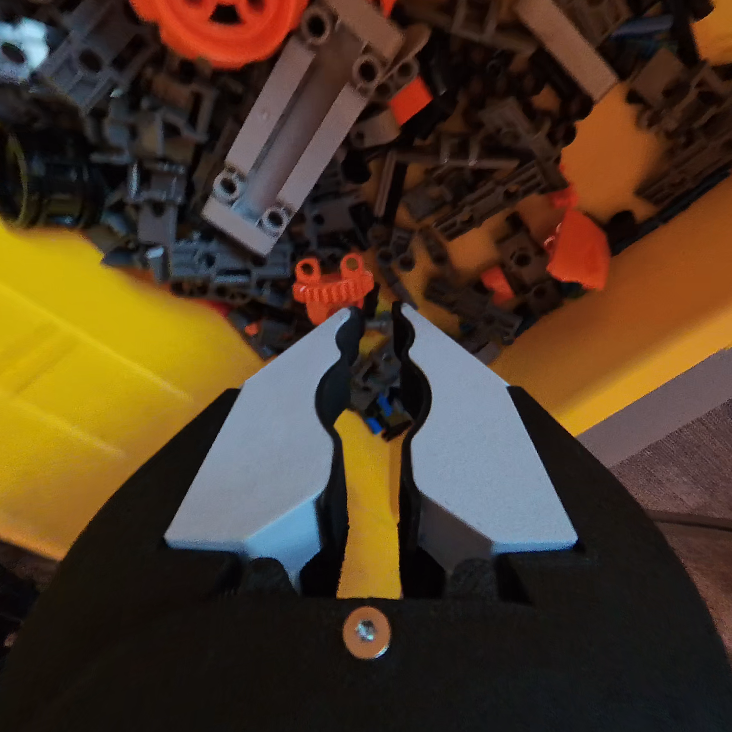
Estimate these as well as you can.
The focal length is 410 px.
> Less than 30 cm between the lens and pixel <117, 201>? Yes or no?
yes
